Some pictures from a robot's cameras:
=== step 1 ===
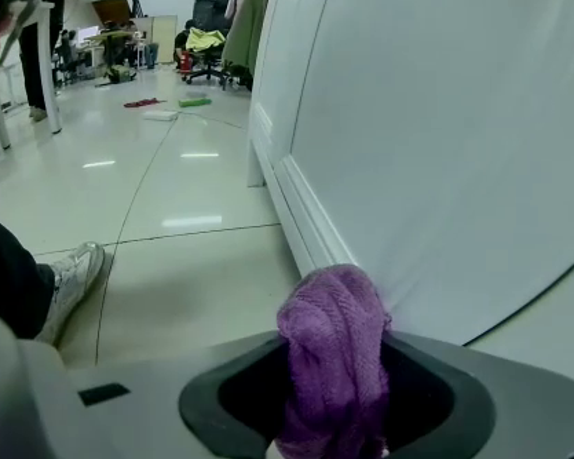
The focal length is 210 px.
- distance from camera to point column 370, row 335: 8.4 cm
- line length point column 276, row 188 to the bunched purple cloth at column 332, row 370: 26.6 cm
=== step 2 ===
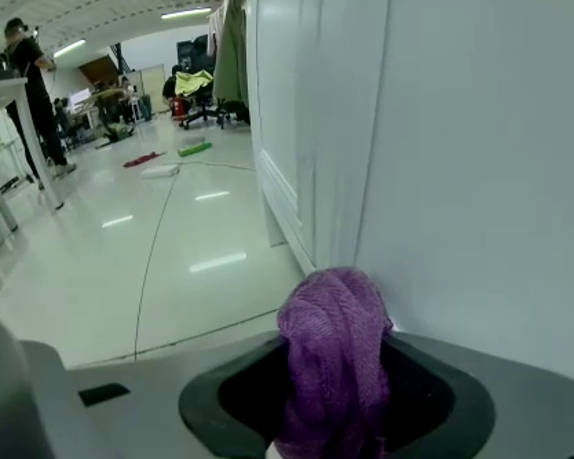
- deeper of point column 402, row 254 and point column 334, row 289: Point column 334, row 289
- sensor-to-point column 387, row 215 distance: 7.7 cm
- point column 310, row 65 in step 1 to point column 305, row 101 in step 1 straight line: 3.5 cm
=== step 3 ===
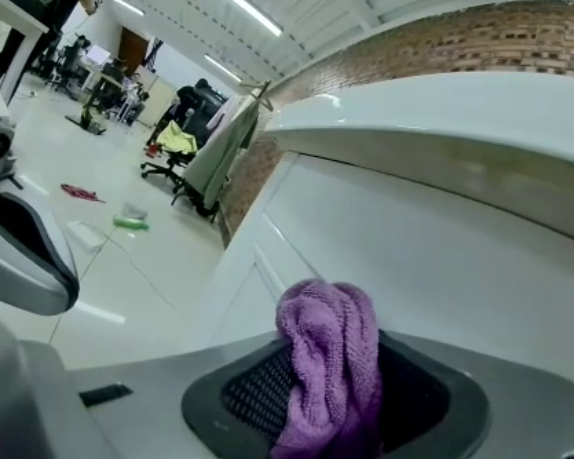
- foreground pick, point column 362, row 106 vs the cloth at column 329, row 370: The cloth at column 329, row 370
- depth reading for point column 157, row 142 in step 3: 210.1 cm
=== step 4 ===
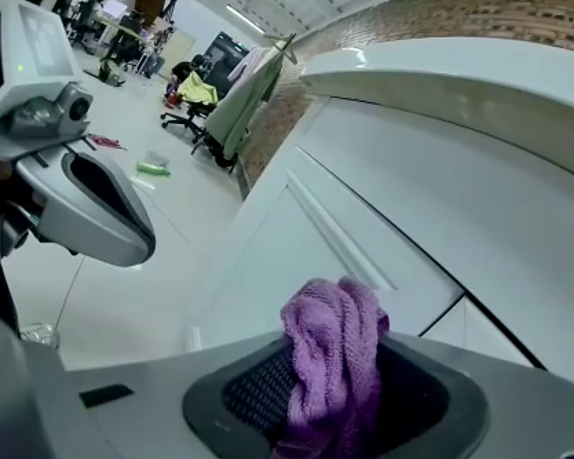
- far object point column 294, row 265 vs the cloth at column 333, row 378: Point column 294, row 265
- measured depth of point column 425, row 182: 12.1 cm
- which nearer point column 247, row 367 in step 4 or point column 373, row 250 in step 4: Point column 247, row 367 in step 4
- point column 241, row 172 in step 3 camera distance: 248.5 cm
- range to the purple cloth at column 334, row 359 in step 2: 8.2 cm
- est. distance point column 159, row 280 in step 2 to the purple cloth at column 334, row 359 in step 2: 53.1 cm
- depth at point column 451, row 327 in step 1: 6.0 cm
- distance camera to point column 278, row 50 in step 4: 168.7 cm
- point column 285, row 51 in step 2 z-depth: 14.4 cm
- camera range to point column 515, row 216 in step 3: 5.9 cm
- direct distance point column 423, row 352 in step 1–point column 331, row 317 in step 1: 4.4 cm
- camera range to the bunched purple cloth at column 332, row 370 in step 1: 7.9 cm
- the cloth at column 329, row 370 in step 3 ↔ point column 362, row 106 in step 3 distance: 14.8 cm
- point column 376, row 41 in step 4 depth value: 112.9 cm
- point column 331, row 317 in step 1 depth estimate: 9.1 cm
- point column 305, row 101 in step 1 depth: 18.8 cm
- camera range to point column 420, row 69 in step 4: 10.0 cm
